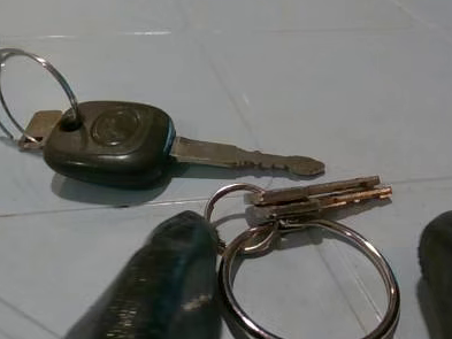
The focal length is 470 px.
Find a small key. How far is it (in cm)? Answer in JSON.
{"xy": [122, 144], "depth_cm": 13.5}
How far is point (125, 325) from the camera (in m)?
0.066
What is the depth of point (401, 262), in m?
0.123
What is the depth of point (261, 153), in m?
0.150
